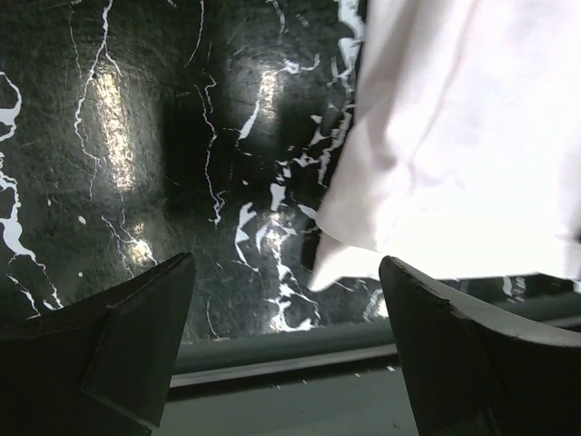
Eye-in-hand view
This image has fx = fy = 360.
Q: I want to know the distance between the gripper fingertips and the white cloth at (457, 181). [m] Return JSON.
A: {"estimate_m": 0.101}
